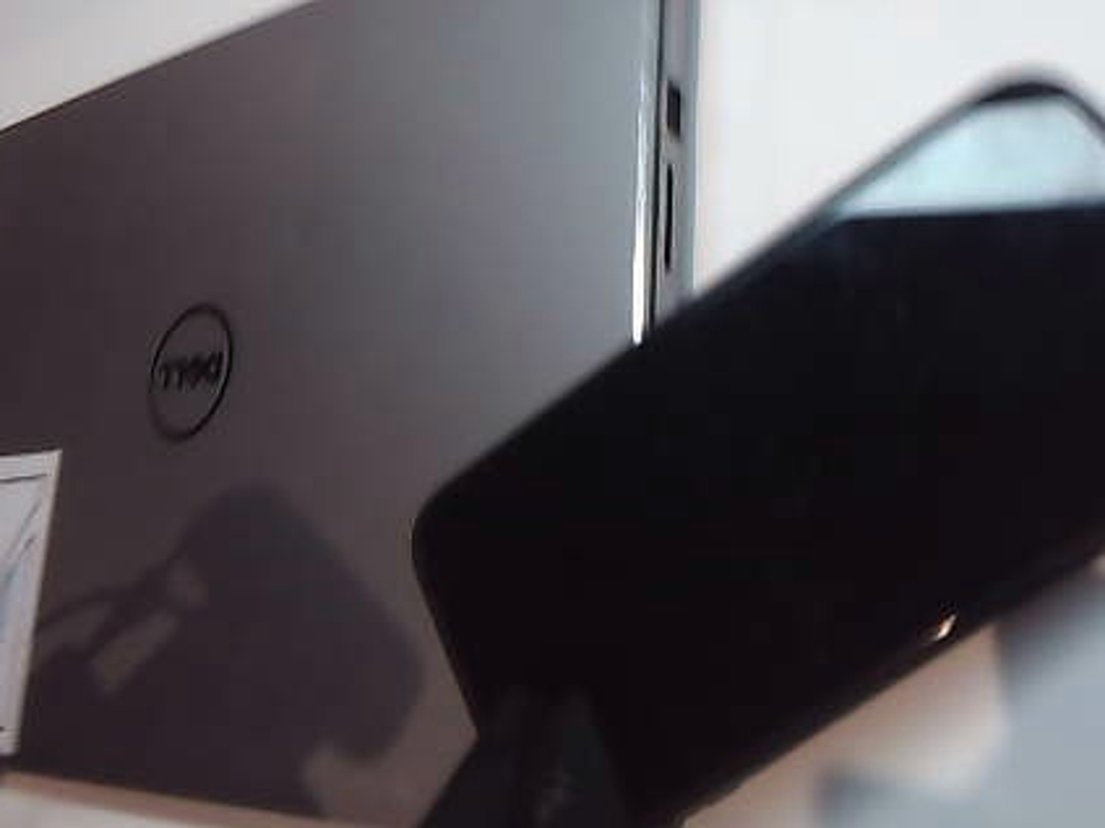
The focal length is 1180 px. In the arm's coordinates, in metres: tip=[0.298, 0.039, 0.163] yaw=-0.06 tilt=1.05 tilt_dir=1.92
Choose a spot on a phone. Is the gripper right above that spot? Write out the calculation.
Phone: at (996, 355)
Spot straight below the gripper: (1070, 762)
Gap right in the image: about 0.001 m
Gap up in the image: about 0.064 m
Image right, in the arm's axes = (cos(yaw), sin(yaw)) = (cos(-0.06), sin(-0.06)) = (0.998, -0.060)
Image up, in the arm's axes = (-sin(yaw), cos(yaw)) = (0.060, 0.998)
Move = gap right * image right + gap up * image up = 0.001 * (0.998, -0.060) + 0.064 * (0.060, 0.998) = (0.005, 0.064) m
Target = tip + move = (0.298, 0.039) + (0.005, 0.064) = (0.303, 0.103) m
Length of the move = sqrt(0.005^2 + 0.064^2) = 0.064 m
Lined up (within 0.02 m)? 0.064 >= 0.02, so no
